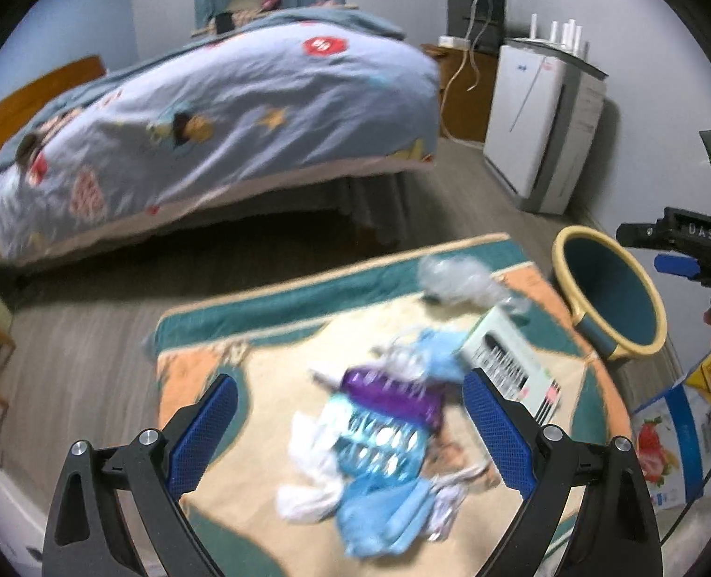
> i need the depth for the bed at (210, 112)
15.8 in
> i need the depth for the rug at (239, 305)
12.4 in
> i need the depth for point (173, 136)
16.4 in
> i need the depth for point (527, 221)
32.8 in
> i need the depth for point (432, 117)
15.6 in
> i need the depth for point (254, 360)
11.2 in
